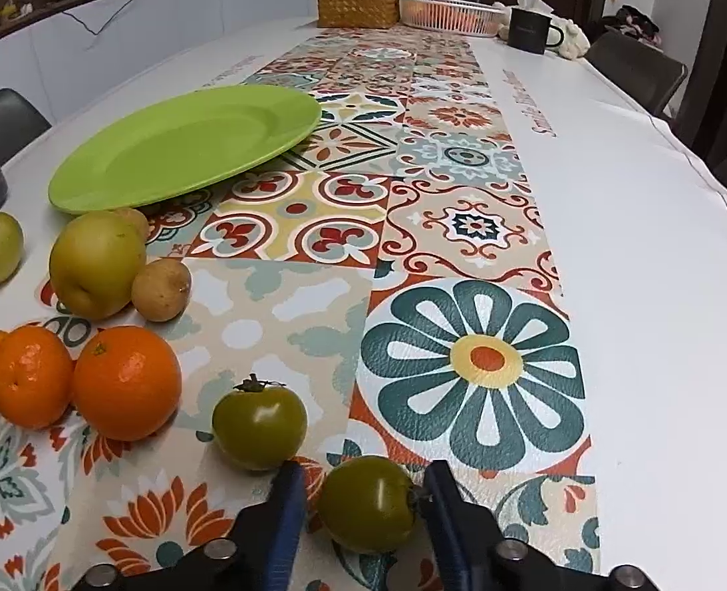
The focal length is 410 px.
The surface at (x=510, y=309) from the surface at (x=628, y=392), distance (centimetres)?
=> Straight line: 6.5 cm.
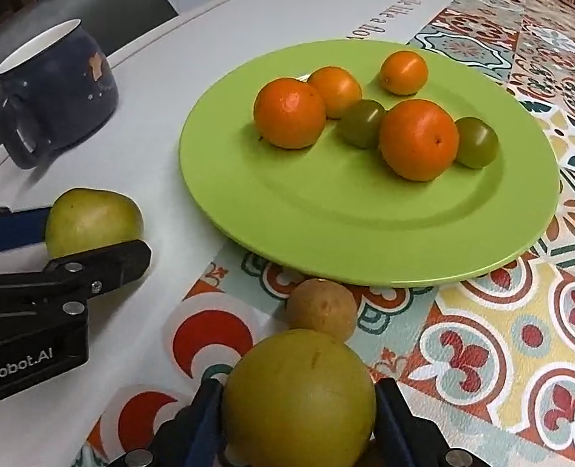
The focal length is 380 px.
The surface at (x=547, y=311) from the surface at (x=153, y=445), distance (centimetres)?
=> Straight line: 17.0 cm.
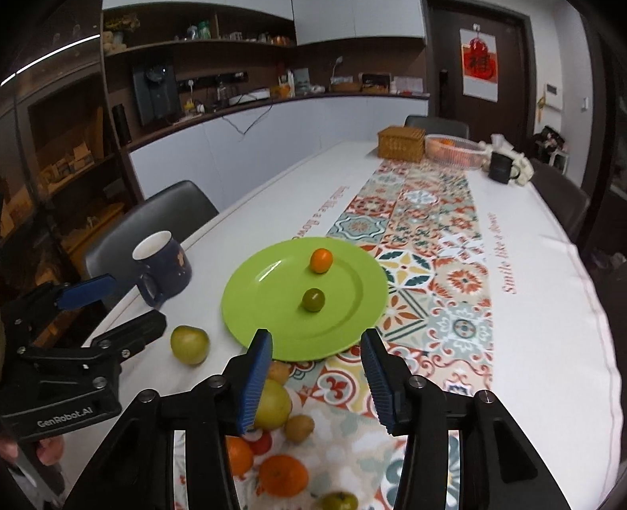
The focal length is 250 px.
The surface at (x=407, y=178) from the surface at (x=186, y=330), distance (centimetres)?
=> Straight line: 65.1 cm.
